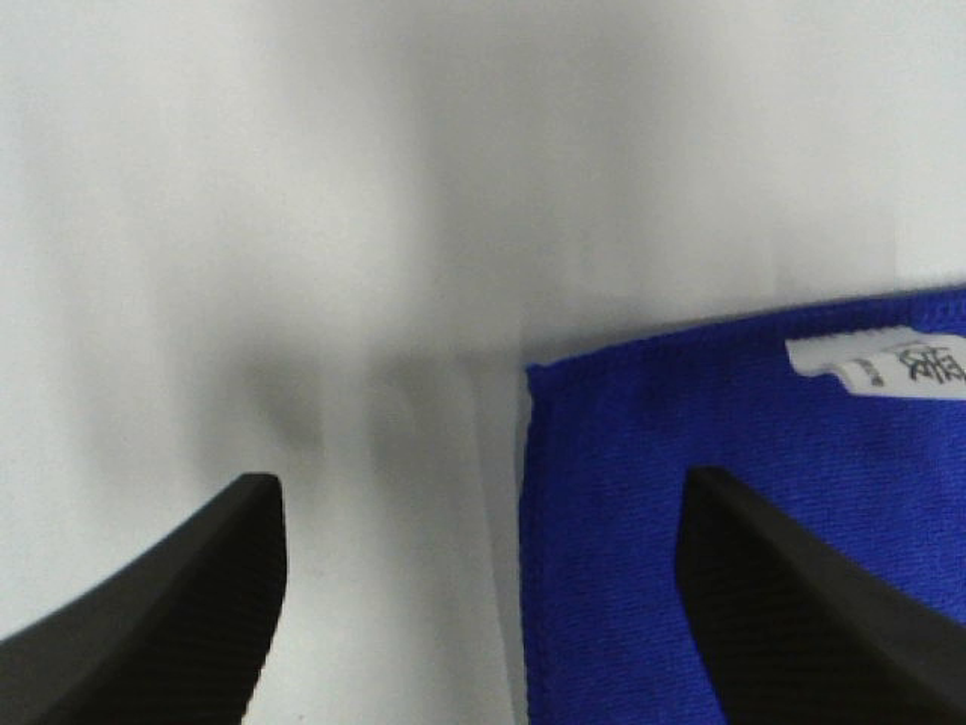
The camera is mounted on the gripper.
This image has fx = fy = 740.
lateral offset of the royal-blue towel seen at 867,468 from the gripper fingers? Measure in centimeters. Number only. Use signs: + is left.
-8.2
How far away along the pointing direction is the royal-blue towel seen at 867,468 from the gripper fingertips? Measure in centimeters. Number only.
3.5
